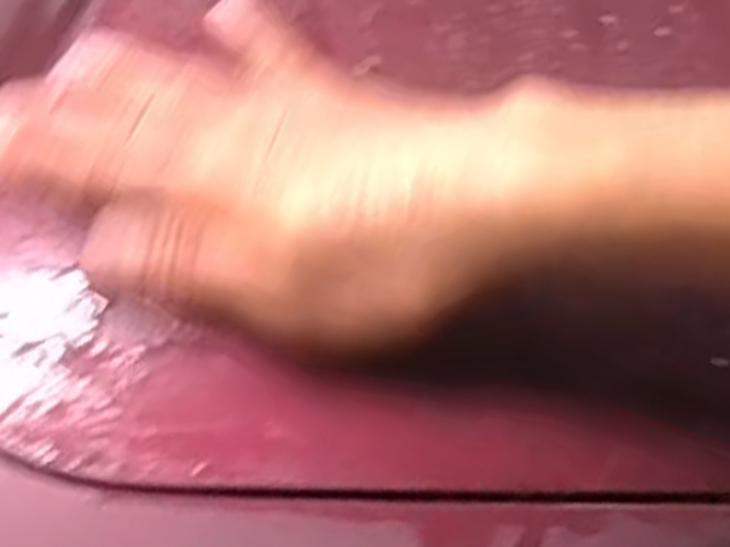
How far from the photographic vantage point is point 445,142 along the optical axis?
36.4 centimetres

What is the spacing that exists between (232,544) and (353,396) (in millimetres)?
61

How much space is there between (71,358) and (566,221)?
0.533ft

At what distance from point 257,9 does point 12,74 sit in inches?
3.94

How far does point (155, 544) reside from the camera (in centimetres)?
34.5

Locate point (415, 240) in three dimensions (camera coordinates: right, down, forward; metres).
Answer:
(0.016, -0.011, 0.356)

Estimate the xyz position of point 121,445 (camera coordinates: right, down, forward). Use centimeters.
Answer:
(-7.5, 5.2, 35.8)

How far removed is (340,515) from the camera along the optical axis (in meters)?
0.358

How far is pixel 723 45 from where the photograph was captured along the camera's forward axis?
495mm

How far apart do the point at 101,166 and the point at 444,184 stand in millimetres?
123

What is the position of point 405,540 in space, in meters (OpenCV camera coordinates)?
(0.012, 0.079, 0.357)

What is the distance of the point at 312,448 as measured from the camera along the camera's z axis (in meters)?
0.368

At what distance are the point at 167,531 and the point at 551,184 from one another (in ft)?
0.503

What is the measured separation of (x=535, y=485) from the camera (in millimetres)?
373

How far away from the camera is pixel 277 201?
369mm

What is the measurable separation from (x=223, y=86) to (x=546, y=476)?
179 mm

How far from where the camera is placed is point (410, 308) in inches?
14.35

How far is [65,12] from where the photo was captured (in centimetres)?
46.6
